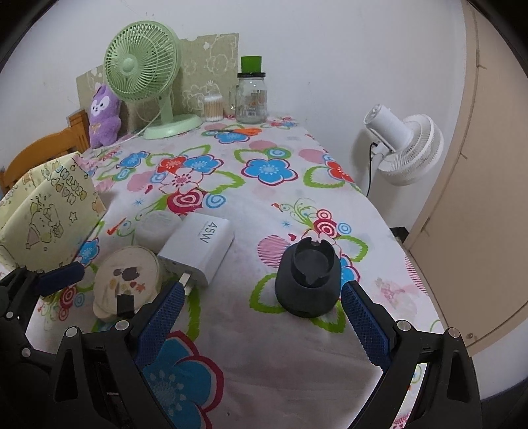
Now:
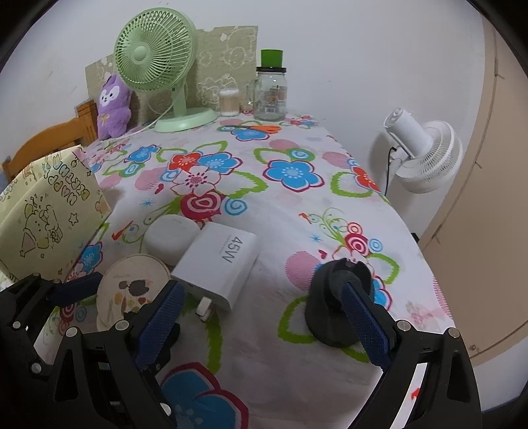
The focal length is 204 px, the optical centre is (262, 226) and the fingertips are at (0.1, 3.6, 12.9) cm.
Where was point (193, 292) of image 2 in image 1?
[177, 271]
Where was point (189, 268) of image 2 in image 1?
[171, 248]
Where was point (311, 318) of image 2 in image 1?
[280, 292]
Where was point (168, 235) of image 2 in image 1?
[155, 227]
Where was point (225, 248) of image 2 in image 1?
[202, 231]
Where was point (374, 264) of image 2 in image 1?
[342, 245]
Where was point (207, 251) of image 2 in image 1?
[186, 235]
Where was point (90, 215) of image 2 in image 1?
[87, 214]
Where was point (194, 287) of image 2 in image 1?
[176, 265]
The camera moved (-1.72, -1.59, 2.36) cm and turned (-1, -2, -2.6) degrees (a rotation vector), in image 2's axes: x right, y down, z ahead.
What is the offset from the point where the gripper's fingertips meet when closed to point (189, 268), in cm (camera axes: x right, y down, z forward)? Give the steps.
In image 1: (171, 248)
Lens distortion: small
Corrected for the turn = (171, 248) rotated by (1, 2, 2.6) degrees = (179, 240)
Shift in y = 240 - 268 = -28 px
Pixels from centre = 240 - 226 = 14 px
Depth = (focal length * move down - pixels from centre * move ahead) / shift = (204 * (-1.59) - 14 * 2.36) / (-28) = (-324.36 - 33.04) / (-28) = -357.4 / (-28) = 12.8 cm
Right of the camera ~ -4.8 cm
Down from the camera ~ 2.9 cm
From the fingertips = (right, down, depth) - fingertips = (-4.8, 2.9, 12.8) - (0.1, 3.6, 12.9) = (-4.9, -0.7, -0.1) cm
If I closed now, would that point be between the fingertips? maybe
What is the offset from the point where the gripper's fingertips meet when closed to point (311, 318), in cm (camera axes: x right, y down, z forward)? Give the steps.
In image 1: (280, 292)
Lens distortion: too large to triangulate
Estimated depth ~ 12.8 cm
Right of the camera ~ 3.4 cm
Down from the camera ~ 6.4 cm
From the fingertips = (right, down, depth) - fingertips = (3.4, 6.4, 12.8) - (0.1, 3.6, 12.9) = (3.3, 2.8, -0.1) cm
If I closed now, would that point be between the fingertips? no
